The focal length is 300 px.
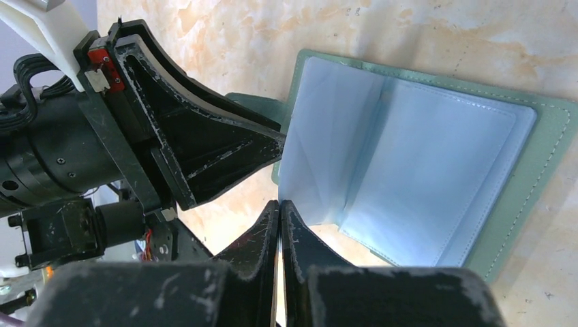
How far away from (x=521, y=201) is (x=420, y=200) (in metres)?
0.044

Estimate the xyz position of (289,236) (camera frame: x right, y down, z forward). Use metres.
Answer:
(0.000, 0.023, 0.096)

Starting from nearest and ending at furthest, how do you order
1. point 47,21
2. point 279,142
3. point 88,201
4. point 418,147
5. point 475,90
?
point 47,21 → point 475,90 → point 418,147 → point 279,142 → point 88,201

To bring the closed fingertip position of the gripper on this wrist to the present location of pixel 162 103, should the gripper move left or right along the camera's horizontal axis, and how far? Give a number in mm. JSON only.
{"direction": "left", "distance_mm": 60}

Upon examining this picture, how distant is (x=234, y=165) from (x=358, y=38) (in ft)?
0.366

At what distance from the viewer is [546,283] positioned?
5.21 inches

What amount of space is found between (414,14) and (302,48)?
79 millimetres

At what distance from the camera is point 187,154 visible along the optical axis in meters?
0.174

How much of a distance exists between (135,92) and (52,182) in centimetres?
6.9

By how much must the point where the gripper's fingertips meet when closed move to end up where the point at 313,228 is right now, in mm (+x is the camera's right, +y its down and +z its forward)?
(23, 28, 76)

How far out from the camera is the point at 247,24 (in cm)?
24.8

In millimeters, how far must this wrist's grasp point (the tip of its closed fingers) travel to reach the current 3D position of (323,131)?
50

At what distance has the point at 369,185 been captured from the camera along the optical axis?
0.598 ft

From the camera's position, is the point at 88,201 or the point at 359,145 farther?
the point at 88,201

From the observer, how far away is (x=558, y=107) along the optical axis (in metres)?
0.122

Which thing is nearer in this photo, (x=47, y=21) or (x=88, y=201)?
(x=47, y=21)

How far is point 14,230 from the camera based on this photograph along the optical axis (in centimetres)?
32.8

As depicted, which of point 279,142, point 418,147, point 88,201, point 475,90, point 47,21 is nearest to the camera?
point 47,21

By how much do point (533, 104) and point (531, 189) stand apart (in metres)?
0.038

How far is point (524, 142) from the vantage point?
13.1 centimetres

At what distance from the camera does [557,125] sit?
0.123 metres

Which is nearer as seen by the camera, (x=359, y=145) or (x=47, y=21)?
(x=47, y=21)

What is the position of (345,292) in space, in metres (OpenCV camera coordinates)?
(0.006, 0.014, 0.032)

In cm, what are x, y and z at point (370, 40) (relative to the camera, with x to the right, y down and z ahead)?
(4.8, -7.5, 17.5)

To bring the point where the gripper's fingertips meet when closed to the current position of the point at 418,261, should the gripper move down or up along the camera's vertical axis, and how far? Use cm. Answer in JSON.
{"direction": "down", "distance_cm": 3.4}

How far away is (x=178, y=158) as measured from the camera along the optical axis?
16.8 cm
